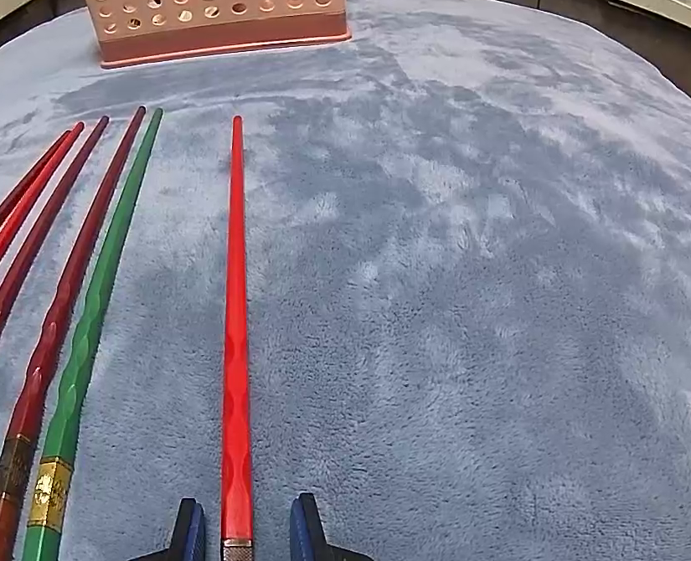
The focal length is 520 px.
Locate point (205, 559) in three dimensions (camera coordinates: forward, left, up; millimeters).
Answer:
(103, 31, -64)

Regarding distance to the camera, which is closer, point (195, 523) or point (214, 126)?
point (195, 523)

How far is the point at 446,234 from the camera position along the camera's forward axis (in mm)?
187

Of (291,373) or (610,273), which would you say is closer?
(291,373)

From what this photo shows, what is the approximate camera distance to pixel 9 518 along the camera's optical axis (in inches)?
4.03

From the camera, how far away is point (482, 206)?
0.199 meters

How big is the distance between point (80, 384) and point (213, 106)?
0.177m

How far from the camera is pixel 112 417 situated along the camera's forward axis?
130 mm

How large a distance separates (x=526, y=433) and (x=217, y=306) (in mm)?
100

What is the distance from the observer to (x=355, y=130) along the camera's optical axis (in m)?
0.239

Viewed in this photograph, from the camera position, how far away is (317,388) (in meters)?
0.139

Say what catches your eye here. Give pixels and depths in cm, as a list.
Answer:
- green chopstick [87,345]: 14.4 cm
- lone bright red chopstick [234,361]: 14.2 cm

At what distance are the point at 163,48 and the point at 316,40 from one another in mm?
109

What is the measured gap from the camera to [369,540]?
0.357 feet

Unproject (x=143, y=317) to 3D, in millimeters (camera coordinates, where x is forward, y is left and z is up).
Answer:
(157, 64, -11)

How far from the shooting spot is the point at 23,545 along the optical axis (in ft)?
0.326

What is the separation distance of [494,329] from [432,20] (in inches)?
13.06

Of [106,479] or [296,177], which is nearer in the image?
[106,479]
